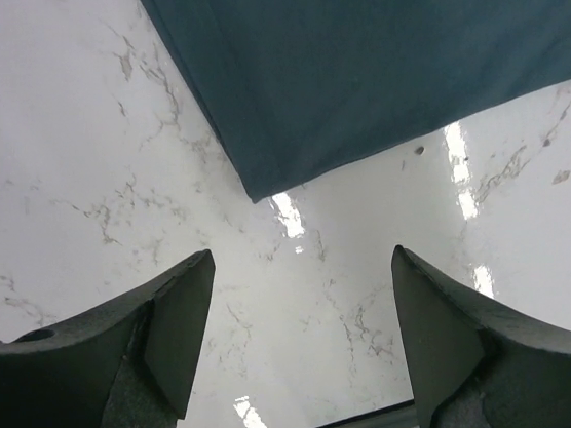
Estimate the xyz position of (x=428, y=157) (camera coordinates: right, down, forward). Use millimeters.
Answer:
(79, -31, 217)

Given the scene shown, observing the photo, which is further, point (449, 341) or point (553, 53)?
point (553, 53)

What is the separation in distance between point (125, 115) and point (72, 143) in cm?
3.3

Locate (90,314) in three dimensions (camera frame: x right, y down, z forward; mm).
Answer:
(-43, 22, 90)

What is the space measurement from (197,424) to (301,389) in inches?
3.27

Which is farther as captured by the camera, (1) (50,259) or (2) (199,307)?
(1) (50,259)

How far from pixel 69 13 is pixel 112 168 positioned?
7.6cm

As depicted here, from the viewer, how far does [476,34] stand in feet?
0.62

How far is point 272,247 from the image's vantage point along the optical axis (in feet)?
0.79

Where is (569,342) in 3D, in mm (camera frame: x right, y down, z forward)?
(46, 21, 62)

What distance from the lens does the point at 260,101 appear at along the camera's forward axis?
0.669 feet

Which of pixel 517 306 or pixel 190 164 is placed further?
pixel 517 306

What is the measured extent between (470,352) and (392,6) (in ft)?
0.55

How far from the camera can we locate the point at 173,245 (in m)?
0.24

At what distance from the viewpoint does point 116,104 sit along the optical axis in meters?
0.21

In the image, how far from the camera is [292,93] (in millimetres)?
202

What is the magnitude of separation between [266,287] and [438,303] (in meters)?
0.17

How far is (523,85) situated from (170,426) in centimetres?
21.4

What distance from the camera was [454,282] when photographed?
0.10 meters

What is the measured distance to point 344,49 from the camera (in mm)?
194

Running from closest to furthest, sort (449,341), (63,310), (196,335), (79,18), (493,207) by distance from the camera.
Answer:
(449,341) < (196,335) < (79,18) < (493,207) < (63,310)

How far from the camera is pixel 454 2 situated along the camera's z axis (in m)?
0.18

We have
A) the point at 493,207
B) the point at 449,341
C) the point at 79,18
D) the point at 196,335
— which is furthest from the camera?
the point at 493,207
